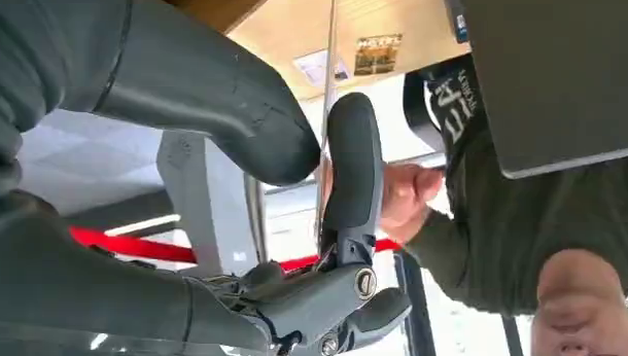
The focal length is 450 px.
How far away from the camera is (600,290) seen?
58.0 cm

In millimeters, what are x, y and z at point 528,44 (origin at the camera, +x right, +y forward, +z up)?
(105, 215, 65)

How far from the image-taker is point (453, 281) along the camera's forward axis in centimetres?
75.4

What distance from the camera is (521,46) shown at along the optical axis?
21.6 cm

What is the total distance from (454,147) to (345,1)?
20.47 inches

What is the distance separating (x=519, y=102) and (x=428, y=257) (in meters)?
0.574

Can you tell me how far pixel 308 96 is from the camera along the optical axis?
65.8 centimetres

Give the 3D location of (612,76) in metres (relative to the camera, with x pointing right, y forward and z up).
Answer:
(0.133, 0.193, 0.045)

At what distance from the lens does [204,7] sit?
0.260 meters

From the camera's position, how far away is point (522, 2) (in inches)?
8.84

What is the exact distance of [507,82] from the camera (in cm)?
21.2

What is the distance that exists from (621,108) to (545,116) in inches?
1.19

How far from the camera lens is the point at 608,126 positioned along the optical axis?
0.186 m

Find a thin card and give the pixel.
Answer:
(327, 63)

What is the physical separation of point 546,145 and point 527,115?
0.67 inches
